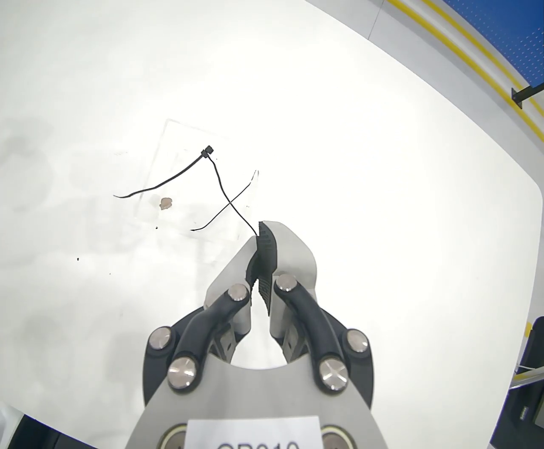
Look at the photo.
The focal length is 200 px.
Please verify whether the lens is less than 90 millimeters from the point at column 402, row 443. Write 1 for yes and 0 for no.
0
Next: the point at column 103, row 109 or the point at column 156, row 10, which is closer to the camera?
the point at column 103, row 109
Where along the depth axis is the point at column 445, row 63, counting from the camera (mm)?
about 1346 millimeters
